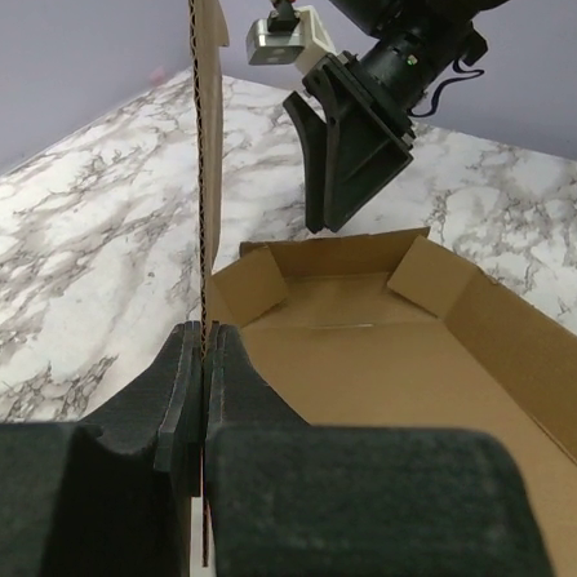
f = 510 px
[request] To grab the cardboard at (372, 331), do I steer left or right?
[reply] The cardboard at (372, 331)? right.
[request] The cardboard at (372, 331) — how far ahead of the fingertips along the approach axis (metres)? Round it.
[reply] About 0.16 metres, forward only.
